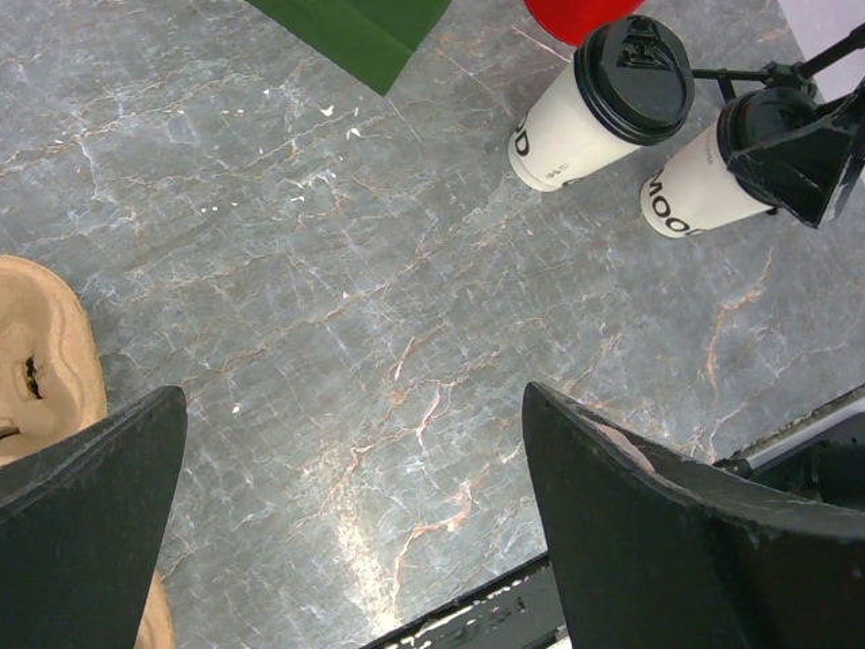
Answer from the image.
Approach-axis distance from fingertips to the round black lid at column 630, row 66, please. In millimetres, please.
288 mm

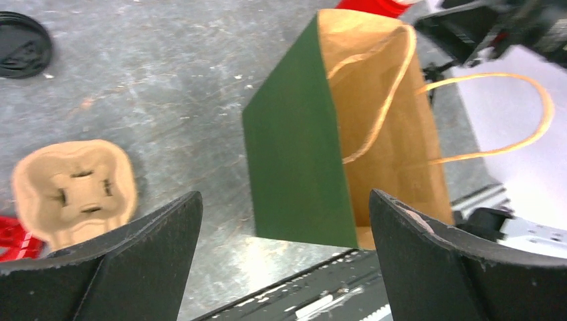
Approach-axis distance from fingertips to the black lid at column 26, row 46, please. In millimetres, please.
282 mm

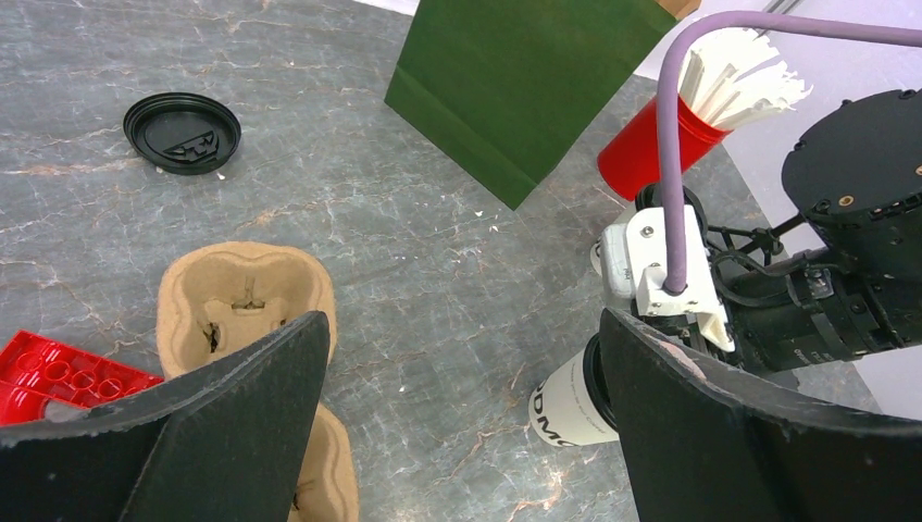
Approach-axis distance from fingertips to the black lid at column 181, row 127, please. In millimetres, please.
295 mm

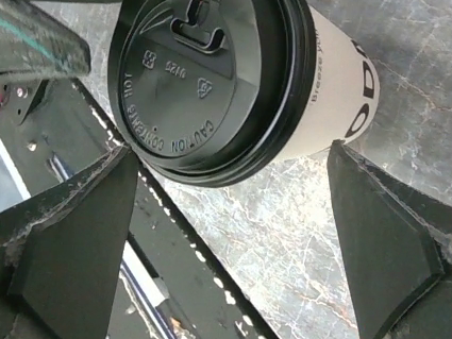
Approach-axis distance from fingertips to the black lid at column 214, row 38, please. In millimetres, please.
29 mm

